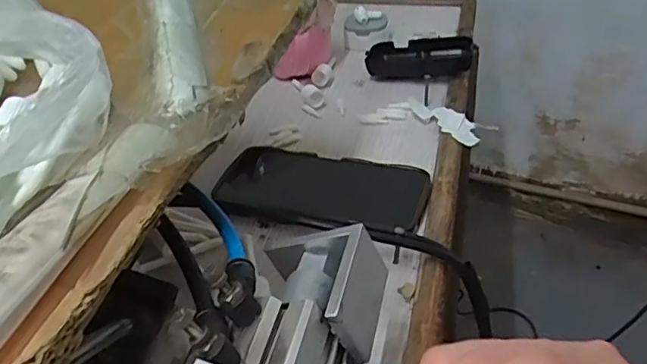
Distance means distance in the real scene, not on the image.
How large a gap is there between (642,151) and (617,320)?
38.9 cm

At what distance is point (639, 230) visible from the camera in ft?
4.57

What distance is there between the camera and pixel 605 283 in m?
1.35

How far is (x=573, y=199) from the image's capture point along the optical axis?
147.2cm

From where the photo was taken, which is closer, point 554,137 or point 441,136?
point 441,136

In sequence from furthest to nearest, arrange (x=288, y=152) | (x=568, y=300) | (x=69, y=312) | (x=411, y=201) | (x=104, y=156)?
(x=568, y=300)
(x=288, y=152)
(x=411, y=201)
(x=104, y=156)
(x=69, y=312)

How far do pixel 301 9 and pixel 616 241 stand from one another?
1.29 meters

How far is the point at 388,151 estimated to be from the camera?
1.703 ft

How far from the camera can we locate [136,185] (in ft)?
0.78

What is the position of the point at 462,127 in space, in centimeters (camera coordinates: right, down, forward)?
(13.0, -5.1, 53.4)

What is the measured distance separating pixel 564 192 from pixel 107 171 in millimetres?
1434

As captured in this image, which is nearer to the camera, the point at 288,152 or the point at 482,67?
the point at 288,152

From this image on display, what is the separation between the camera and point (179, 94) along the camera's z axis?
28.1 cm

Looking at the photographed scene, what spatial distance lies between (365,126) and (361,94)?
0.06m

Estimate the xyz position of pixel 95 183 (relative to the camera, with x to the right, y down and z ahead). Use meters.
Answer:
(-0.092, 0.000, 0.232)

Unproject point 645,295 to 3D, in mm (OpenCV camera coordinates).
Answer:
(736, 259, 1307)

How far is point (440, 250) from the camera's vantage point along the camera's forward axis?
0.38m

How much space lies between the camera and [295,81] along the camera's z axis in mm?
629

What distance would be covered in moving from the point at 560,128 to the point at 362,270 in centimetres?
127.2

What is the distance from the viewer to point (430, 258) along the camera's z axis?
388 millimetres

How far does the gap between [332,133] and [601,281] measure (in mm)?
1080

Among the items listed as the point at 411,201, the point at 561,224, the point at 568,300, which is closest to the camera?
the point at 411,201

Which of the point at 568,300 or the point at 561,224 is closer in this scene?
the point at 568,300
